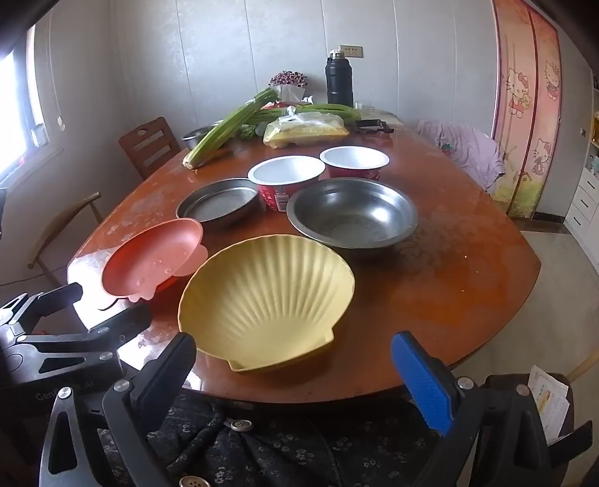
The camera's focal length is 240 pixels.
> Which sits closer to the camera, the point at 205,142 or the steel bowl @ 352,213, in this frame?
the steel bowl @ 352,213
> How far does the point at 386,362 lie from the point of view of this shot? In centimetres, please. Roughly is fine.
about 16 centimetres
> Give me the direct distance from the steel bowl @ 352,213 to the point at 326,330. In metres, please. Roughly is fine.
about 0.18 metres
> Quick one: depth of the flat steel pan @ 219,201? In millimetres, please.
about 381 millimetres
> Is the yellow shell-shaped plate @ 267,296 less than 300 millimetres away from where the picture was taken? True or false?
true
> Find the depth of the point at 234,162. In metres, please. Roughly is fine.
about 0.54 metres
